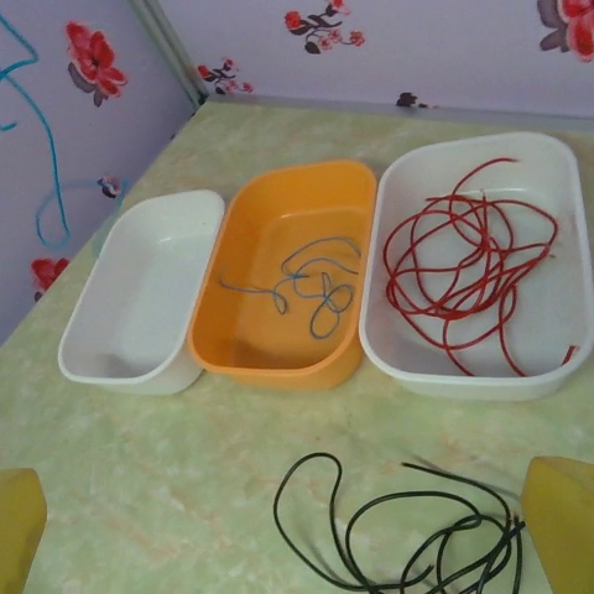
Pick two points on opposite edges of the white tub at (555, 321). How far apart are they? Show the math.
True size: about 16.4 cm
Opposite edges: (369, 266), (590, 266)
Size in the image = 590 - 369 = 221 px
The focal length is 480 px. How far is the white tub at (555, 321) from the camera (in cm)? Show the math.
Depth = focal length * true size / size in the image = 480 * 16.4 / 221 = 35.6 cm
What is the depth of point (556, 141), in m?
0.408
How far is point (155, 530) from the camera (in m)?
0.432
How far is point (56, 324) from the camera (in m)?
0.646
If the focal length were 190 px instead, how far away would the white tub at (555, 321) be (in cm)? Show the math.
Depth = focal length * true size / size in the image = 190 * 16.4 / 221 = 14.1 cm
